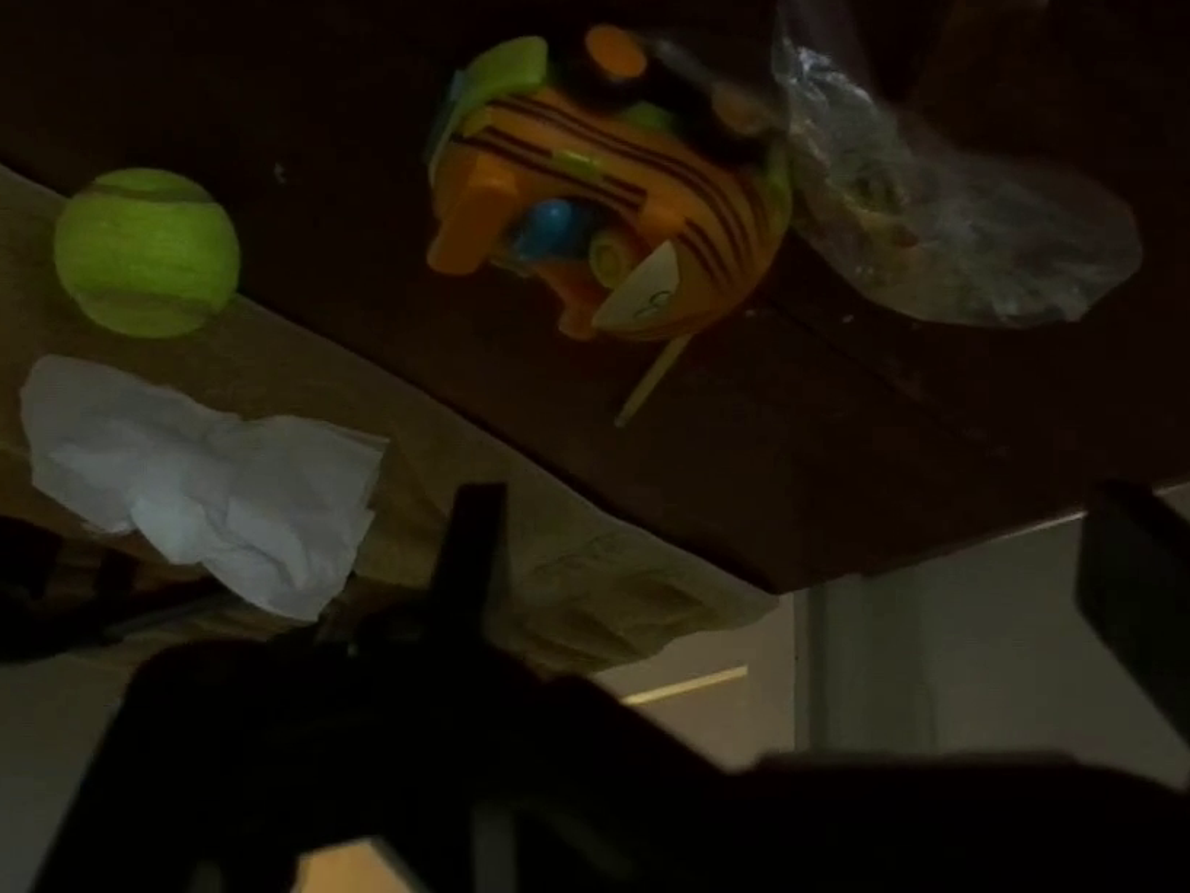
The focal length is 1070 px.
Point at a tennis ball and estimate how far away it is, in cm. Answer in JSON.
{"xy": [149, 252], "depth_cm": 37.0}
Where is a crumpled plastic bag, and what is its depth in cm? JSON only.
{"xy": [957, 209], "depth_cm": 32.2}
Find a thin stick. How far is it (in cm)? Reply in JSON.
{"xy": [653, 382], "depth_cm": 48.7}
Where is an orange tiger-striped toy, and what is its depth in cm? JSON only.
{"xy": [609, 209], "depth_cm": 32.5}
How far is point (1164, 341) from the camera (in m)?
0.43
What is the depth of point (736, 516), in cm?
59.0
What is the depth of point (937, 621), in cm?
189.8
